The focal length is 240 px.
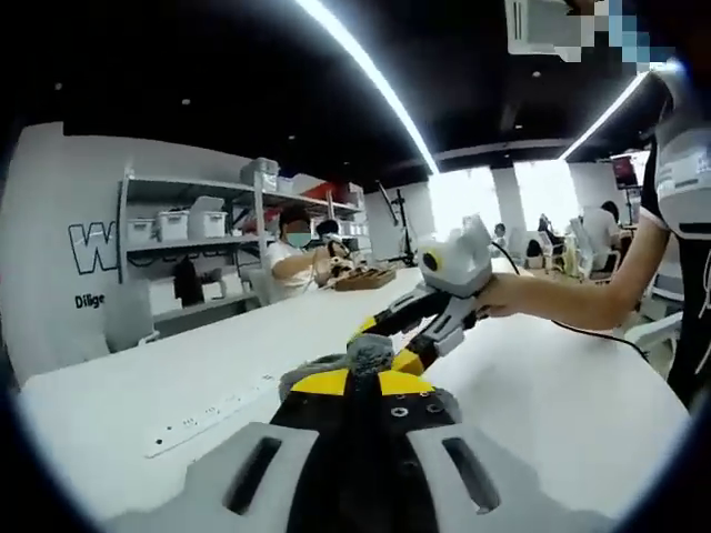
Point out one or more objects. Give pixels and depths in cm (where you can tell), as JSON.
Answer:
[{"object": "long white table", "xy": [556, 389]}, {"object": "thick grey plush towel", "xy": [367, 355], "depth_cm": 12.0}]

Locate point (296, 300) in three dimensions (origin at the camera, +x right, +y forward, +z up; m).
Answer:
(-0.320, 1.148, -0.168)

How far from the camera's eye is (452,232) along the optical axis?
233 mm

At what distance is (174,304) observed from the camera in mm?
1720

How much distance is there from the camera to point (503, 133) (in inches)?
127.25

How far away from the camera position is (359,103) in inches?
97.19

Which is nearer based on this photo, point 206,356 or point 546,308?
point 546,308

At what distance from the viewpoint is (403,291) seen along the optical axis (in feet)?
3.220

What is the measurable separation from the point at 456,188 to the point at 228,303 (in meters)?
4.729

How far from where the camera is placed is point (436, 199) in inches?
189.58

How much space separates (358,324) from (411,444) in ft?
1.866

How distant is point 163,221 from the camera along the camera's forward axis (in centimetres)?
146.9

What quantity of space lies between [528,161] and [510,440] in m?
5.588

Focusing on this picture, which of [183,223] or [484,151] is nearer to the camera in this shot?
[183,223]

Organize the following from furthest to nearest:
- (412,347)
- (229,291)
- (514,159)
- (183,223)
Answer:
(514,159)
(229,291)
(183,223)
(412,347)

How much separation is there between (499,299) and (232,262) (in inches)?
117.49

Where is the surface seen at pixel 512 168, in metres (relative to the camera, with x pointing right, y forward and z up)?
(3.328, 4.007, 2.148)

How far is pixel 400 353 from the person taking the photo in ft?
0.692
